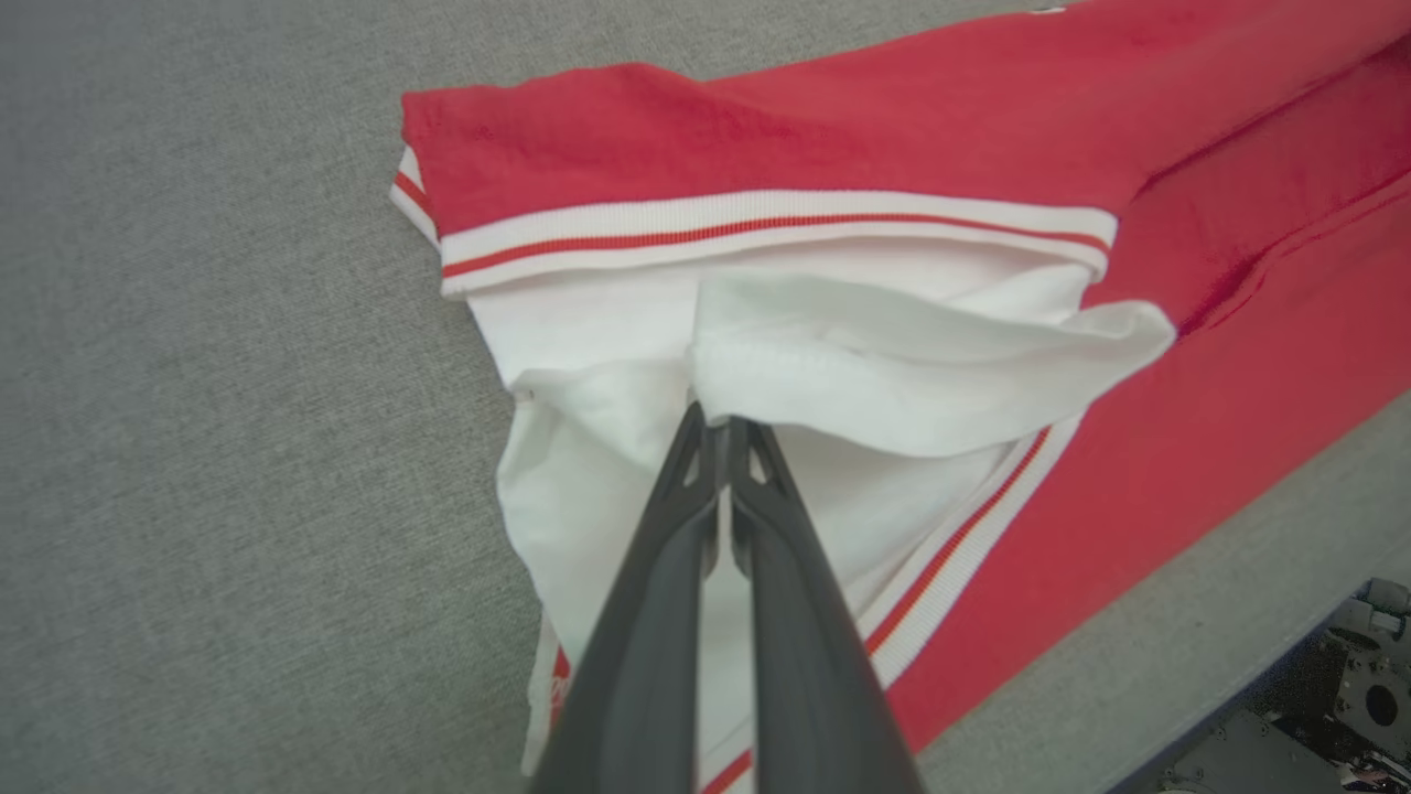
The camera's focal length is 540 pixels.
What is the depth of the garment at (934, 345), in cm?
15.8
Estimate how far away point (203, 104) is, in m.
0.160
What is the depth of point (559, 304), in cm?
14.4
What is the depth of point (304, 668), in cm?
12.5
